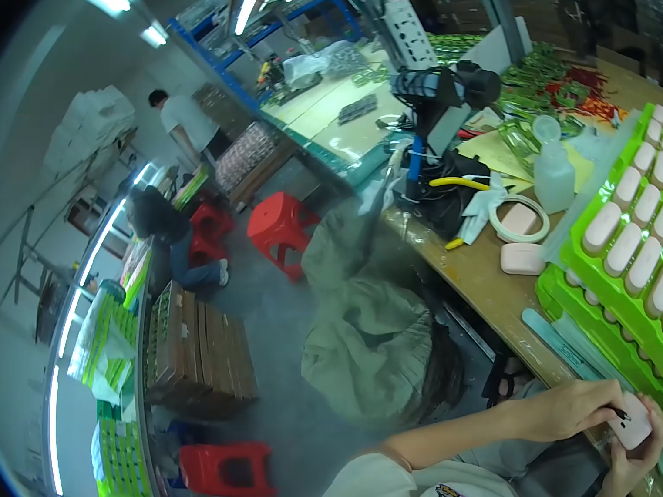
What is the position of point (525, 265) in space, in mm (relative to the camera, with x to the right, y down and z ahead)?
(245, 19, 275)

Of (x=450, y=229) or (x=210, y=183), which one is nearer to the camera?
(x=450, y=229)

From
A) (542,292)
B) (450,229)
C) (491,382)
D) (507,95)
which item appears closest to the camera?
(542,292)

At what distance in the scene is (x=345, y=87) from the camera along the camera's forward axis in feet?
3.474

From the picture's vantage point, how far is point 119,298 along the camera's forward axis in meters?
1.399

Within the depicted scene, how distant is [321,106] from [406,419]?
1.257 meters

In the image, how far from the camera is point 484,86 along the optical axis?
0.288 metres

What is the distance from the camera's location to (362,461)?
232 millimetres

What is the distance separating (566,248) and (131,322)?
6.503ft

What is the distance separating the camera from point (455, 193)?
35.8cm

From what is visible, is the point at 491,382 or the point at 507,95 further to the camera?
the point at 491,382

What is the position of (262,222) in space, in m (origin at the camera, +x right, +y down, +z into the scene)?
(-0.395, -0.147, 1.490)

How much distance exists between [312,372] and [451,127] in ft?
2.636

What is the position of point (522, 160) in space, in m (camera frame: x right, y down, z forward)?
(0.322, -0.157, 0.357)

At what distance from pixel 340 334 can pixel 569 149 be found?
0.792 m

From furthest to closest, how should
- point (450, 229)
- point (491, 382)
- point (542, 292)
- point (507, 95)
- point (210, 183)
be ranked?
1. point (210, 183)
2. point (491, 382)
3. point (507, 95)
4. point (450, 229)
5. point (542, 292)

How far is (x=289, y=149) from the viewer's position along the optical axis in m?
1.713

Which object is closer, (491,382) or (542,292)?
(542,292)

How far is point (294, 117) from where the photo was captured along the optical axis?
1177 mm

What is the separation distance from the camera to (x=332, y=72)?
1.123m

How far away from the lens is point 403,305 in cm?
76.4

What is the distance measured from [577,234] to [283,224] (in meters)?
1.381

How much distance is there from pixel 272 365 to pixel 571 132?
1751 millimetres
